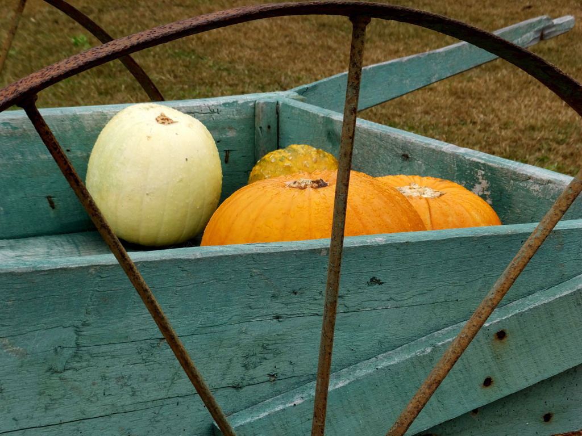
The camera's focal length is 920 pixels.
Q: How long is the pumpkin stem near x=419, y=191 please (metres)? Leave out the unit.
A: 0.08
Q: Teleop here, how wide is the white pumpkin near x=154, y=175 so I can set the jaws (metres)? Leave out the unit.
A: 0.22
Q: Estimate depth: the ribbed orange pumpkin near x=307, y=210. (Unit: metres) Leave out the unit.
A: 1.31
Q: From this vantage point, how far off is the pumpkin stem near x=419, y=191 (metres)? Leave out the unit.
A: 1.45
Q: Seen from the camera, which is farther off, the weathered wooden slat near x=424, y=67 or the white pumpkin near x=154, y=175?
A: weathered wooden slat
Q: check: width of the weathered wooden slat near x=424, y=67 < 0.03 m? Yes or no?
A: No
